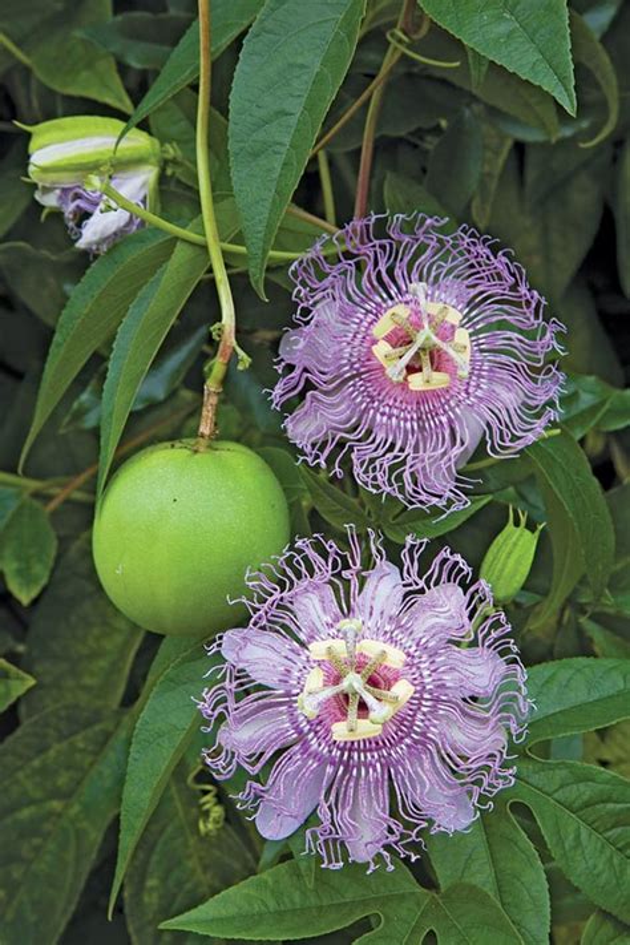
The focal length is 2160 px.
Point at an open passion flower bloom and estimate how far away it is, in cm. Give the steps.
Position in the image: (364, 699)
Endpoints: (258, 827), (468, 569)
Apparent size = √((468 − 258)² + (827 − 569)²) = 333 px
Physical size ≈ 7.8 cm
Distance = focal length × physical size ÷ apparent size = 2160 × 7.8 ÷ 333 = 50.6 cm
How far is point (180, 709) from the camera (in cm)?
50.5
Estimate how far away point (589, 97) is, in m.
0.633
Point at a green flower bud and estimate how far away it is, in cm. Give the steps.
Position in the image: (87, 150)
Endpoints: (28, 152), (160, 146)
Apparent size = √((160 − 28)² + (152 − 146)²) = 132 px
Physical size ≈ 3.4 cm
Distance = focal length × physical size ÷ apparent size = 2160 × 3.4 ÷ 132 = 55.6 cm
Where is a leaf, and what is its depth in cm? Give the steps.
Position in the image: (157, 744)
Endpoints: (109, 907), (192, 646)
Apparent size = √((192 − 109)² + (907 − 646)²) = 274 px
Physical size ≈ 6.3 cm
Distance = focal length × physical size ÷ apparent size = 2160 × 6.3 ÷ 274 = 49.7 cm
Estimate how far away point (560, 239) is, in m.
0.659
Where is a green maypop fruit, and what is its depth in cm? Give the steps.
Position in the image: (188, 534)
Endpoints: (126, 616), (250, 449)
Apparent size = √((250 − 126)² + (616 − 449)²) = 208 px
Physical size ≈ 4.6 cm
Distance = focal length × physical size ÷ apparent size = 2160 × 4.6 ÷ 208 = 47.8 cm
